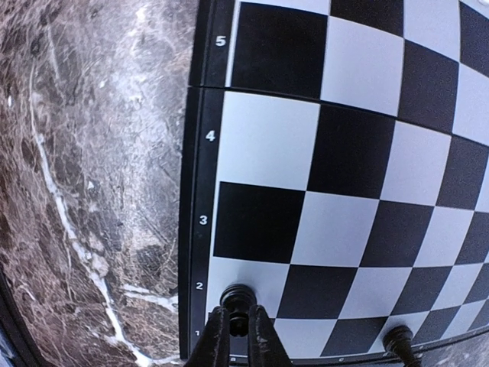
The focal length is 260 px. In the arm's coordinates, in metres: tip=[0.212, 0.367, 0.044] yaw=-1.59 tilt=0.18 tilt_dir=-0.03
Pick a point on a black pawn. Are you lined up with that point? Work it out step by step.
Black pawn: pixel (238, 297)
Going straight down, the gripper lands at: (238, 317)
Offset right in the image ≈ 0.000 m
Offset up in the image ≈ 0.004 m
Image right, in the arm's axes = (cos(yaw), sin(yaw)) = (cos(-1.59), sin(-1.59)) = (-0.019, -1.000)
Image up, in the arm's axes = (-sin(yaw), cos(yaw)) = (1.000, -0.019)
Move = offset right · image right + offset up · image up = 0.000 · (-0.019, -1.000) + 0.004 · (1.000, -0.019) = (0.004, 0.000) m
New position = tip + move = (0.212, 0.367) + (0.004, 0.000) = (0.216, 0.367) m
Length of the move = √(0.004² + 0.000²) = 0.004 m
Lined up (within 0.02 m)? 0.004 < 0.02, so yes
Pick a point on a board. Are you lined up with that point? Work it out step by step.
Board: pixel (335, 173)
Going straight down, the gripper lands at: (238, 317)
Offset right in the image ≈ 0.035 m
Offset up in the image ≈ 0.055 m
Image right, in the arm's axes = (cos(yaw), sin(yaw)) = (cos(-1.59), sin(-1.59)) = (-0.019, -1.000)
Image up, in the arm's axes = (-sin(yaw), cos(yaw)) = (1.000, -0.019)
Move = offset right · image right + offset up · image up = 0.035 · (-0.019, -1.000) + 0.055 · (1.000, -0.019) = (0.054, -0.036) m
New position = tip + move = (0.212, 0.367) + (0.054, -0.036) = (0.266, 0.331) m
Length of the move = √(0.054² + (-0.036)²) = 0.065 m
Lined up (within 0.02 m)? 0.065 ≥ 0.02, so no
